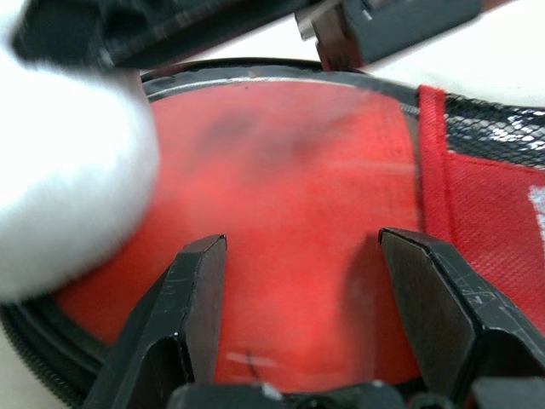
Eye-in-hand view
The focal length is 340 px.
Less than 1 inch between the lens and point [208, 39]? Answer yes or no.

no

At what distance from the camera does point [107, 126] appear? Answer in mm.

74 millimetres

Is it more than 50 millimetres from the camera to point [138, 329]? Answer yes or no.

yes

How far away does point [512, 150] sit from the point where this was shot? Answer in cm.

13.2 centimetres

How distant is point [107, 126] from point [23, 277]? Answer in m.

0.041 metres

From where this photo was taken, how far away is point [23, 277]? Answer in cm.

7.9 centimetres

